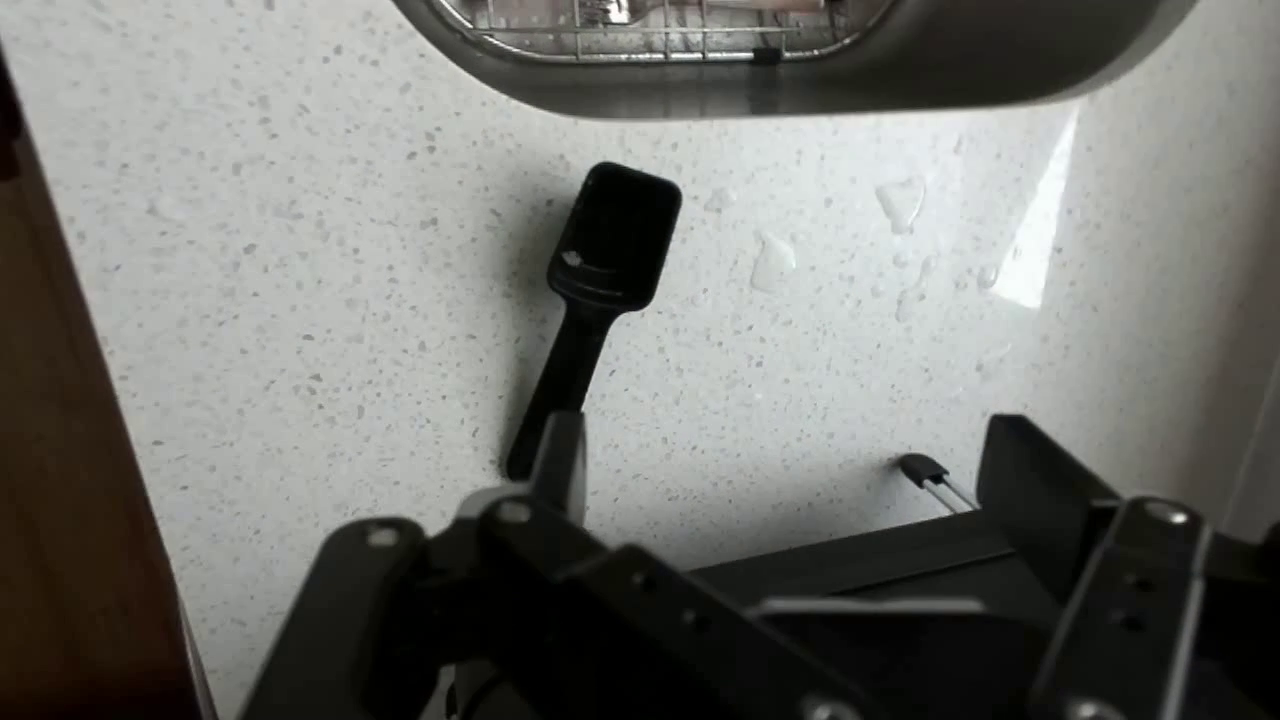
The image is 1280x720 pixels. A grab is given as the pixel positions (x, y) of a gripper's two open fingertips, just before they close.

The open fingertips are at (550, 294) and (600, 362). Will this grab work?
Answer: No

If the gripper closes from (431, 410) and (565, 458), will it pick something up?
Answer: No

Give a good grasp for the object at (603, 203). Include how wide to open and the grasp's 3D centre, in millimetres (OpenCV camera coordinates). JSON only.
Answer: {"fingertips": [[527, 316], [621, 343]], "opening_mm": 43, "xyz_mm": [-29, -14, 310]}

